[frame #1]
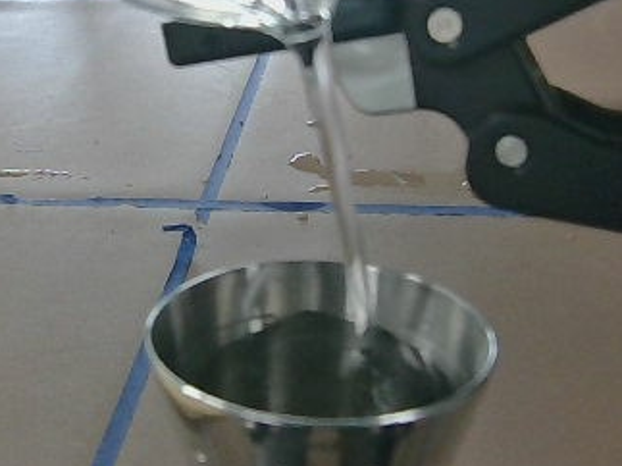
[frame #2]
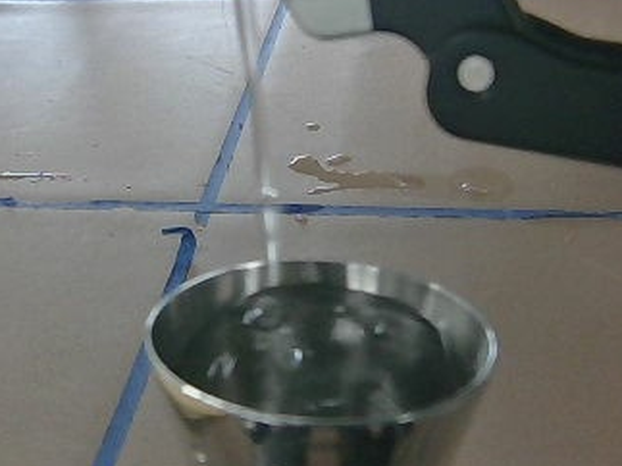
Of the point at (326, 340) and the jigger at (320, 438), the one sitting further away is the point at (326, 340).
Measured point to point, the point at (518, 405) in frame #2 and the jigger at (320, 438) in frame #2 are 32.1 centimetres apart.
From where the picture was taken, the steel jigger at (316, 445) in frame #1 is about 16.5 centimetres away.
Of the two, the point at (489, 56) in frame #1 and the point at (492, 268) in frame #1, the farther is the point at (492, 268) in frame #1.
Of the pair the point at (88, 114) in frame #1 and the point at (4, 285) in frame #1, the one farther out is the point at (88, 114) in frame #1.
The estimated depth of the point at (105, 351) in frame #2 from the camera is 45.9 centimetres.
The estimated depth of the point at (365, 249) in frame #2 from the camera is 52.3 centimetres.
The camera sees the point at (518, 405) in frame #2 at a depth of 41.7 centimetres.
